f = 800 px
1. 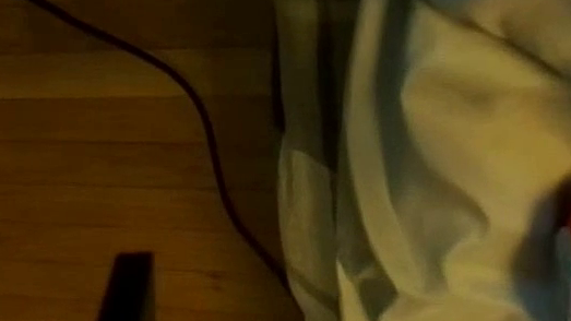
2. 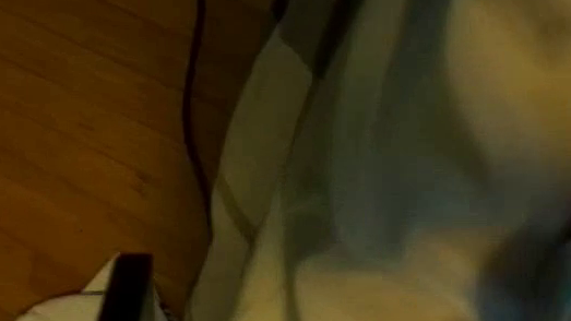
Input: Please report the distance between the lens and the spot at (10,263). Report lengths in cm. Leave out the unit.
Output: 118.1
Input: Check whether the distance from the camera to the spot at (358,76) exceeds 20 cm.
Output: Yes.
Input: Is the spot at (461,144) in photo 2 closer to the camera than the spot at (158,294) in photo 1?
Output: Yes.
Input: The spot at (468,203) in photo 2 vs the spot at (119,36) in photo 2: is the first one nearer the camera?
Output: Yes.
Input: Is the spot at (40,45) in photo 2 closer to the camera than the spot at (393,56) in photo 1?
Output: No.
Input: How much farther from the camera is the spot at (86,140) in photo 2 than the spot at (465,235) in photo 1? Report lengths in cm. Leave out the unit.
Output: 74.0
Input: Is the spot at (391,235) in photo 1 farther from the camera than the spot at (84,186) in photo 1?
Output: No.
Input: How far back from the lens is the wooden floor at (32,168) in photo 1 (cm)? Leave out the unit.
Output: 114.3
